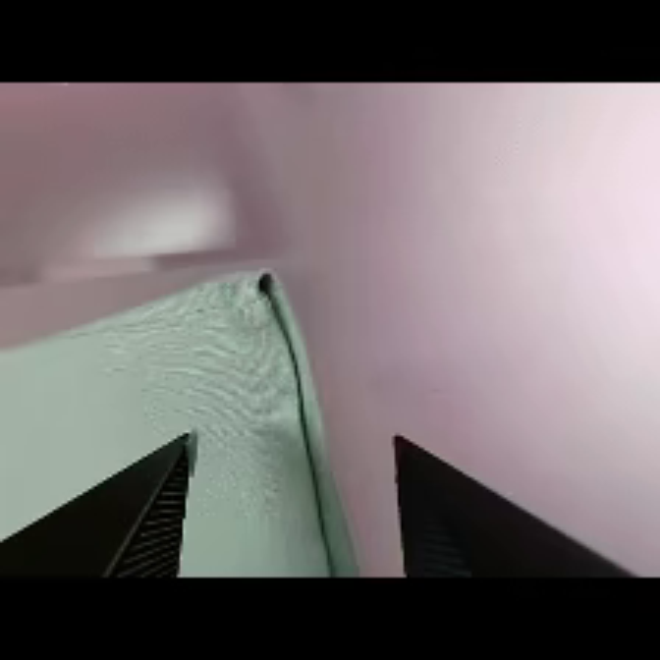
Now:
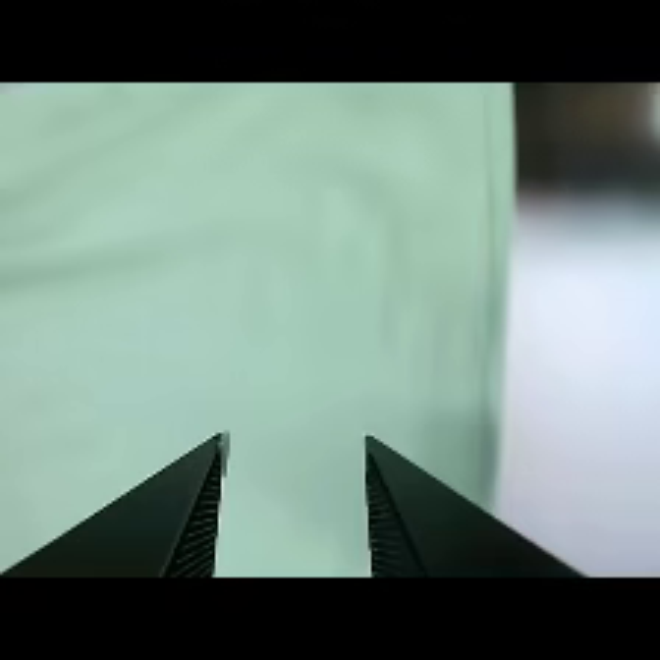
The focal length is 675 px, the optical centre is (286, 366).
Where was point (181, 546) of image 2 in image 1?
on the gripper
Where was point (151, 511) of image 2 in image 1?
on the gripper
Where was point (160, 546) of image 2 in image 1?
on the gripper
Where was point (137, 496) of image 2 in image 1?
on the gripper
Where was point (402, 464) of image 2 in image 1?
on the gripper
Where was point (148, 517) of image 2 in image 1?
on the gripper
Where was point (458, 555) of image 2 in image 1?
on the gripper
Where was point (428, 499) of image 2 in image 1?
on the gripper
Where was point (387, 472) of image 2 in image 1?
on the gripper
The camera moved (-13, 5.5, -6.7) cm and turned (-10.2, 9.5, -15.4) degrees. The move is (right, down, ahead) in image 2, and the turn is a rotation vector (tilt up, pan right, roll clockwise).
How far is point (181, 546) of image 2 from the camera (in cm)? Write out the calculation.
Match in image 1: it moves with the camera, so can't triangulate
Depth ≈ 12.3 cm
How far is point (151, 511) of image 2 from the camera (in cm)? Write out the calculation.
Match in image 1: it moves with the camera, so can't triangulate
Depth ≈ 12.2 cm
